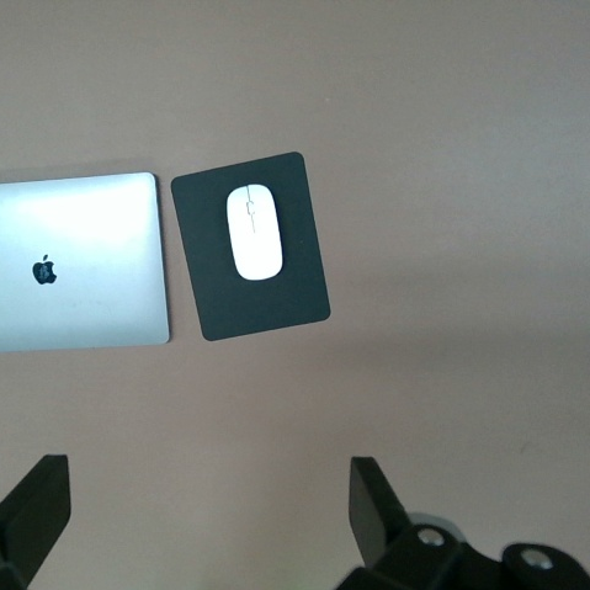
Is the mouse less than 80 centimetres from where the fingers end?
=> yes
